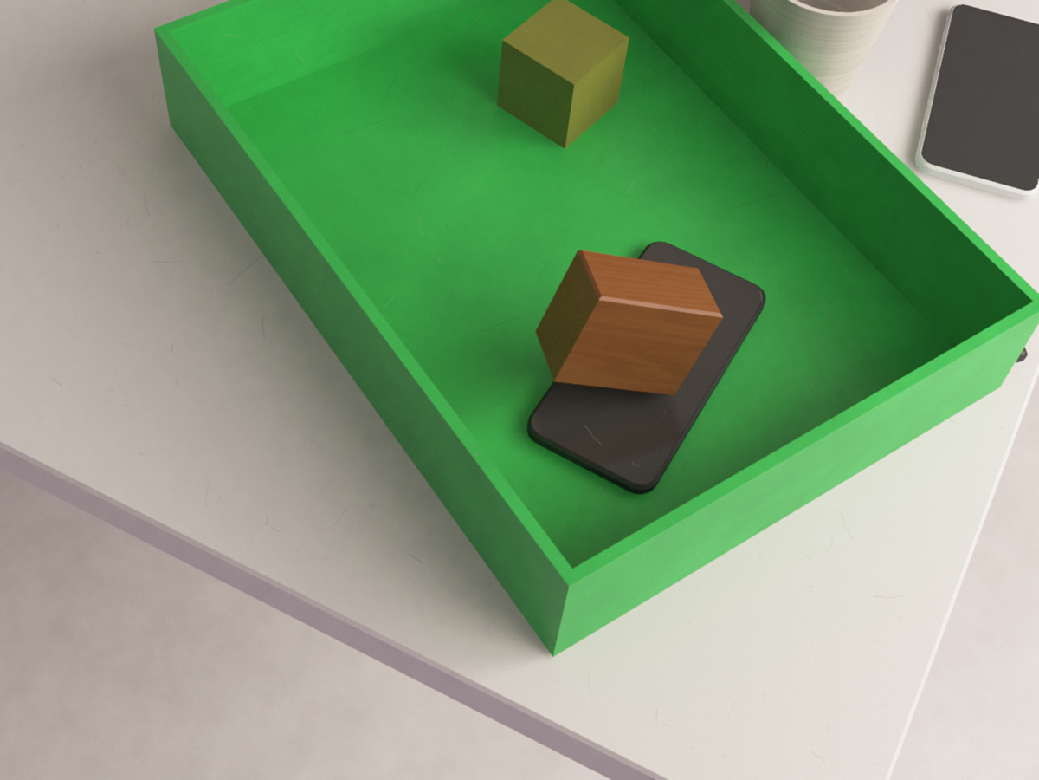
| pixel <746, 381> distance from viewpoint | 0.80m |
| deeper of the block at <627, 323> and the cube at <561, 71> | the cube |
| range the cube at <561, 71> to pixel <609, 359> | 0.20m |
